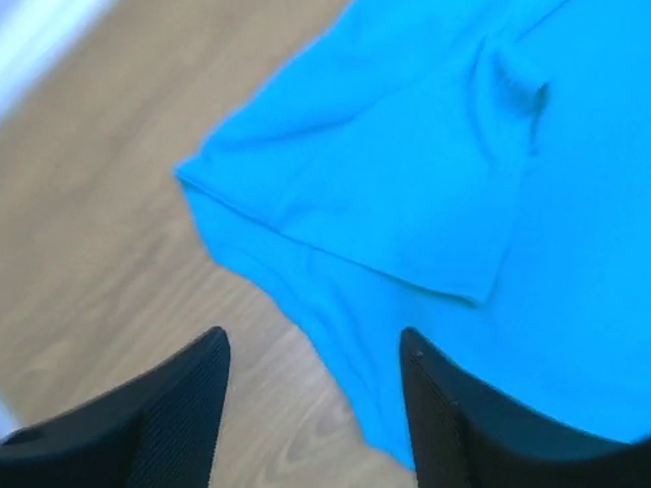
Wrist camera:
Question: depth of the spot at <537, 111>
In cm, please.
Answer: 31cm, roughly.

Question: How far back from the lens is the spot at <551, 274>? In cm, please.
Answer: Maybe 30cm.

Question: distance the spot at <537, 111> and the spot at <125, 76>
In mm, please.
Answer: About 270mm apart.

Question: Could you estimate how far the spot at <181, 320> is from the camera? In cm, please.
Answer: The spot at <181, 320> sits about 34cm away.

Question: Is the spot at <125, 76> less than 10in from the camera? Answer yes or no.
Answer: No

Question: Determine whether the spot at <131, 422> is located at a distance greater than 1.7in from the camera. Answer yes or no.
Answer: Yes

